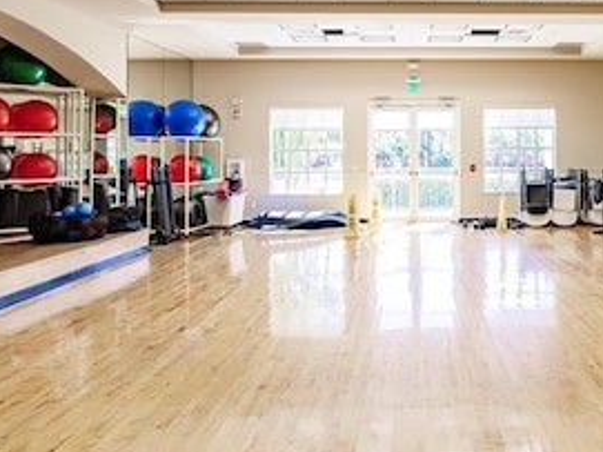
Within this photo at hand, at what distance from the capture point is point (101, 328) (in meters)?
5.71

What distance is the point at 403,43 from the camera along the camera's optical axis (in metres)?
11.1

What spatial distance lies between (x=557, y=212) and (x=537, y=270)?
4577 millimetres

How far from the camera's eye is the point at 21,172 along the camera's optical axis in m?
9.09

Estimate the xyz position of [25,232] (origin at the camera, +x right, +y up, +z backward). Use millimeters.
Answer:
(-3233, -22, -9425)

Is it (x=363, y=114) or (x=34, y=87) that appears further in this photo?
(x=363, y=114)

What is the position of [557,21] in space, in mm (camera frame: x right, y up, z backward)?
(3189, 2557, -8245)

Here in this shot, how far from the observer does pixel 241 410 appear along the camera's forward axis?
374 centimetres

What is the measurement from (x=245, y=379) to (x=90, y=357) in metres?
1.20

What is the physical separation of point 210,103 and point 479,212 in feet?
17.4

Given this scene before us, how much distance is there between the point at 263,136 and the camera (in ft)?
42.9

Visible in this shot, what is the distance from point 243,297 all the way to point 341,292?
0.86 meters

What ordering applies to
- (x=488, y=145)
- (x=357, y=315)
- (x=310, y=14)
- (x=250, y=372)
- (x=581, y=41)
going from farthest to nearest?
(x=488, y=145) > (x=581, y=41) > (x=310, y=14) > (x=357, y=315) > (x=250, y=372)

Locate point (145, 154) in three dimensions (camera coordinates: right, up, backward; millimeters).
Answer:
(-2364, 1167, -11749)

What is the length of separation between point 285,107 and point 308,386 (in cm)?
946

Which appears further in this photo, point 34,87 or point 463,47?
point 463,47

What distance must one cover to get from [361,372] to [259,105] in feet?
30.8

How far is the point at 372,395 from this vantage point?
3.83 meters

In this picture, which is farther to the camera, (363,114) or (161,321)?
(363,114)

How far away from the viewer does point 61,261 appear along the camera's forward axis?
7.67m

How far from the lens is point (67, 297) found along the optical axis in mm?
7013

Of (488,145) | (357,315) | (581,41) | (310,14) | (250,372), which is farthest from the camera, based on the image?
(488,145)

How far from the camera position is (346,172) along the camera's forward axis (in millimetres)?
12938
